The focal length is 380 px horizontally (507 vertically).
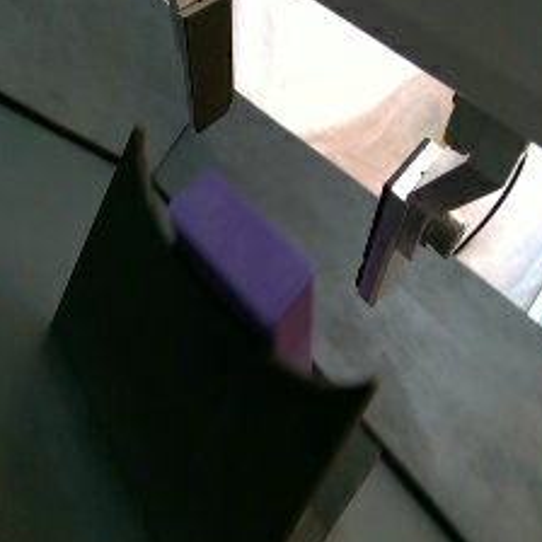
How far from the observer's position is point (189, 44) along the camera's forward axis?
0.132 metres

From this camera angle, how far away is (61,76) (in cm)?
37.4

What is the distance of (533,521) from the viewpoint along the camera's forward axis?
0.927 feet

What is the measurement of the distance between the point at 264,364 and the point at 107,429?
0.225 feet

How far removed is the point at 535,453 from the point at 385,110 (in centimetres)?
39.0

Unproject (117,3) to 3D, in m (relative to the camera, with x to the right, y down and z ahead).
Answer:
(-0.185, -0.242, 0.443)

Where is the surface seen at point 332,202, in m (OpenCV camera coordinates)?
(0.075, -0.063, 0.463)

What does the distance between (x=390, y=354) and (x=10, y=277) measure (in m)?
0.298

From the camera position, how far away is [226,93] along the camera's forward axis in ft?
0.494

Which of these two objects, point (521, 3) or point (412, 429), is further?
point (412, 429)

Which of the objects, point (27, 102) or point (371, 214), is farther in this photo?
point (371, 214)

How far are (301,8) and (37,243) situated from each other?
24.15 inches

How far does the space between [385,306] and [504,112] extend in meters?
0.326

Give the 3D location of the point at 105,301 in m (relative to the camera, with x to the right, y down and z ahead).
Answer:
(-0.065, 0.009, 0.147)

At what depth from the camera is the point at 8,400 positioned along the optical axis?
120mm

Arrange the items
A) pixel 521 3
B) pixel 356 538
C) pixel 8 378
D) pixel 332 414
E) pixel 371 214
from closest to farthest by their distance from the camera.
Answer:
pixel 521 3
pixel 332 414
pixel 8 378
pixel 356 538
pixel 371 214

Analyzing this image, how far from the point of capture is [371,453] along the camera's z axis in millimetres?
189

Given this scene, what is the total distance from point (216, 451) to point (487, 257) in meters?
0.487

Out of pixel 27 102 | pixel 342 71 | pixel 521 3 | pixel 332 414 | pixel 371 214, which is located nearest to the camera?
pixel 521 3

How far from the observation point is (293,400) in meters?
0.106

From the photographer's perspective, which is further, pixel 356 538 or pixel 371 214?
pixel 371 214

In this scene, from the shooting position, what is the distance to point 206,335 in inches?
4.78

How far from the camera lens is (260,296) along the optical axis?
0.112m
